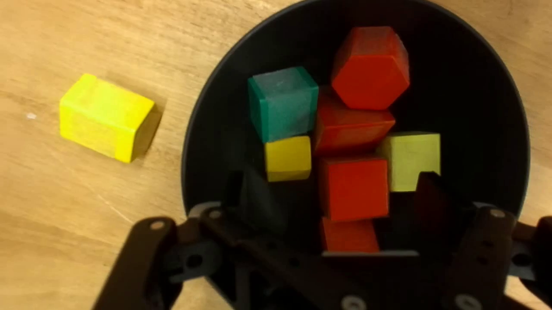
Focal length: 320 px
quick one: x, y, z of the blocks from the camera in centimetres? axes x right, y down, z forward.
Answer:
4.2, -1.3, 17.8
